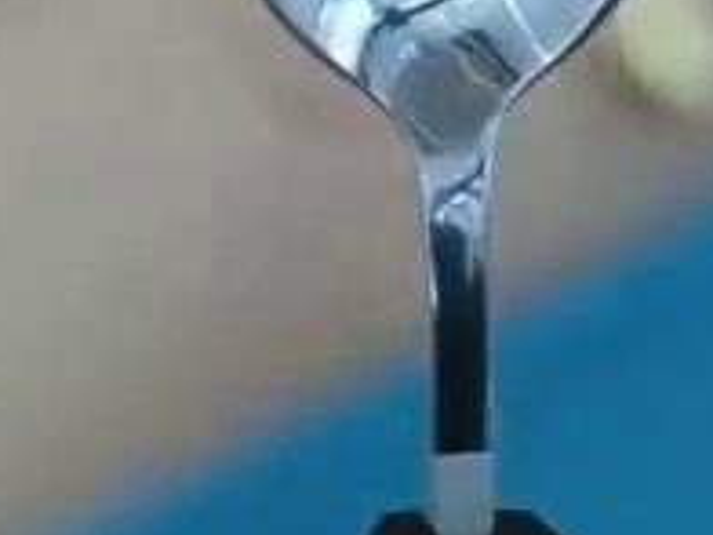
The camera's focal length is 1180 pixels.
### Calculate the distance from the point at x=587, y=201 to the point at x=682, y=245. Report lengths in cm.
2.2 centimeters

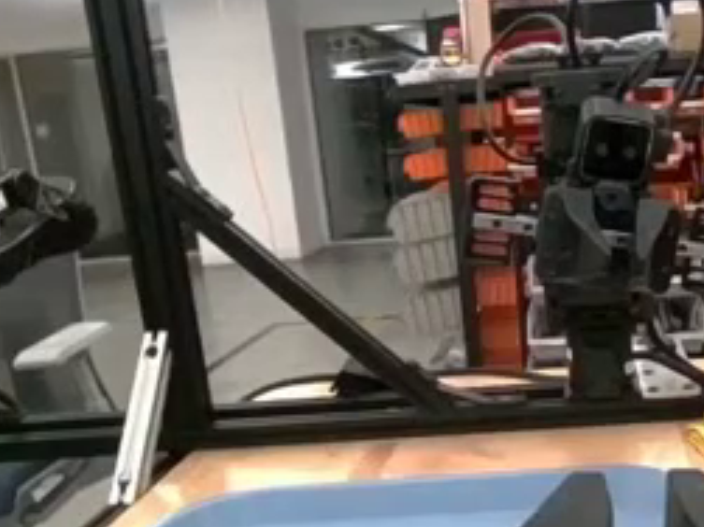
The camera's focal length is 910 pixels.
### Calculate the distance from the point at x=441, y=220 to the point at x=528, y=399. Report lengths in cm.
196.0 centimeters

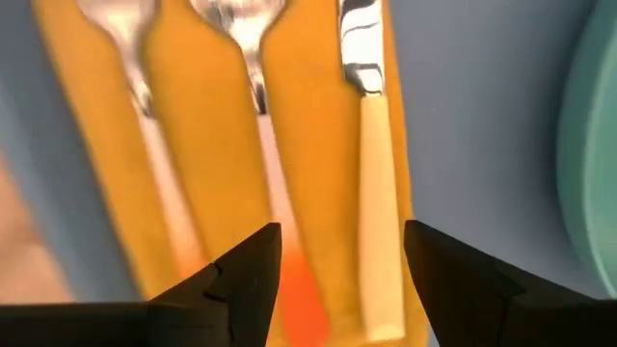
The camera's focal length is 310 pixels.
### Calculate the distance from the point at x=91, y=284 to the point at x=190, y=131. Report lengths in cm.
7.9 centimeters

